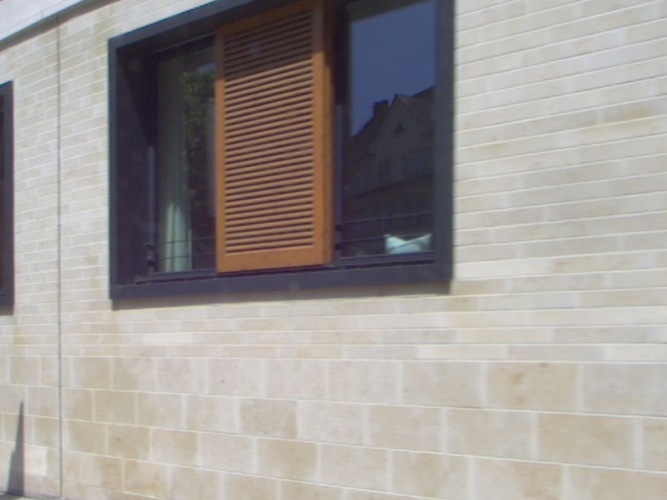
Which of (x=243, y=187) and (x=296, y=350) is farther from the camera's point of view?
(x=243, y=187)

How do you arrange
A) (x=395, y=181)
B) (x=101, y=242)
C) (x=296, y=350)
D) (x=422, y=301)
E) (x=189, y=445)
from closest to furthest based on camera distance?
1. (x=422, y=301)
2. (x=296, y=350)
3. (x=189, y=445)
4. (x=101, y=242)
5. (x=395, y=181)

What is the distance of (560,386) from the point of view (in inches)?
180

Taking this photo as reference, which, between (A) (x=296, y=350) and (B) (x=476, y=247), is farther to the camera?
(A) (x=296, y=350)

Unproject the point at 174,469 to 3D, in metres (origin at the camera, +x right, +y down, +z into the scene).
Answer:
(-1.23, 1.63, 6.02)

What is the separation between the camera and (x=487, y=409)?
188 inches

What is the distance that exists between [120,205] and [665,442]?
4.34 meters

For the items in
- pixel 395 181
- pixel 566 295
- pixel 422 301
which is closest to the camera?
pixel 566 295

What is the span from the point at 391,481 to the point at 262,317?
4.74 feet

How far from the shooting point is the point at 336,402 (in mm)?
5307

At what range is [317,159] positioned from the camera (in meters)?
5.76

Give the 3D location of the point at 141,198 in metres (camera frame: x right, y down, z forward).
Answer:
(-1.62, -0.42, 6.74)

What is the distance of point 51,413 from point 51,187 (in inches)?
77.0

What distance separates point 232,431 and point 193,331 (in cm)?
81

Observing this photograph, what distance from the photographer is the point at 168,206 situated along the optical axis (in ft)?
23.2

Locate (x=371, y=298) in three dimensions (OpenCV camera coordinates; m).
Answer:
(0.23, 0.30, 5.23)

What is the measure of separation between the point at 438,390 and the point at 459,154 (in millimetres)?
1351

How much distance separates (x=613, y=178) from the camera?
15.0 ft

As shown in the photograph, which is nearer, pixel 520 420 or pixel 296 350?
pixel 520 420

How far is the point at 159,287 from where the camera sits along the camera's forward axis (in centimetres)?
624

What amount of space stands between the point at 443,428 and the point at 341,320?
0.96 m

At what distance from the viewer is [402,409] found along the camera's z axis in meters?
5.05

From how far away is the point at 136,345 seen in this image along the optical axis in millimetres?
6365
